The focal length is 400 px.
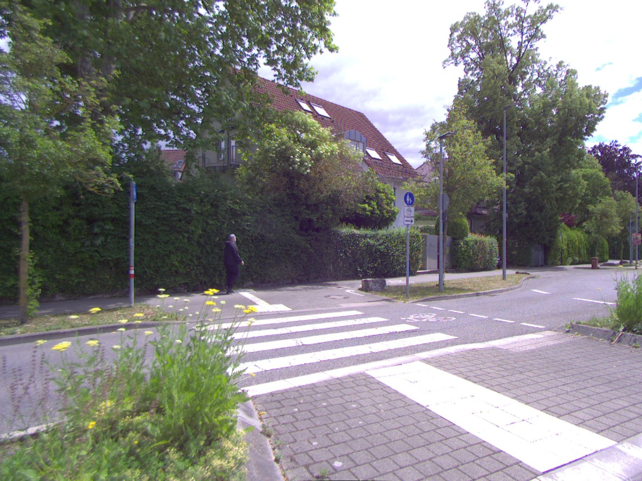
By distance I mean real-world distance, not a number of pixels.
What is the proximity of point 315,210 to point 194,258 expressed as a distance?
16.5 feet

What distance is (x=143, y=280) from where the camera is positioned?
11.5m

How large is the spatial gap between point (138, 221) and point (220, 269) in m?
2.90

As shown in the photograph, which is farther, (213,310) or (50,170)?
(213,310)

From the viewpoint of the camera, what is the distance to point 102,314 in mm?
8091

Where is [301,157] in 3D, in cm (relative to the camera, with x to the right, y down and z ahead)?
(-65, -280, 1403)

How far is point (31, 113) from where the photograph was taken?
714 centimetres

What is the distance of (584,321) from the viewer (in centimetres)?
679

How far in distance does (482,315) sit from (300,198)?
852 centimetres

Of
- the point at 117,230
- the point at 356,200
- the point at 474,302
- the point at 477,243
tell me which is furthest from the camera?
the point at 477,243

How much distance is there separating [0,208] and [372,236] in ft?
42.4

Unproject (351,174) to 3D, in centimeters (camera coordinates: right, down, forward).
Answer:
(117, -240, 1498)

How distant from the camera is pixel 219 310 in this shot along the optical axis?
885 cm

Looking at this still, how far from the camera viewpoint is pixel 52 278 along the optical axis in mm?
10123

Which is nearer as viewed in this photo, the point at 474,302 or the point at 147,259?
the point at 474,302

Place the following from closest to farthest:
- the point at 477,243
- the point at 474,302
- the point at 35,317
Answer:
1. the point at 35,317
2. the point at 474,302
3. the point at 477,243

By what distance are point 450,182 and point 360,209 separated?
16.0 ft

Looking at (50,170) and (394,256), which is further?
(394,256)

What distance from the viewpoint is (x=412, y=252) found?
20074 millimetres

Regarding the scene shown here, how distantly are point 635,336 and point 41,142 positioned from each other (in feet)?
32.2

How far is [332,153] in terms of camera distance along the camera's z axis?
48.5ft

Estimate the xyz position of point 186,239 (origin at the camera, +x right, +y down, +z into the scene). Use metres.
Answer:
(-4.04, -0.04, 12.22)

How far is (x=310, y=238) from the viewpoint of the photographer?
15455mm
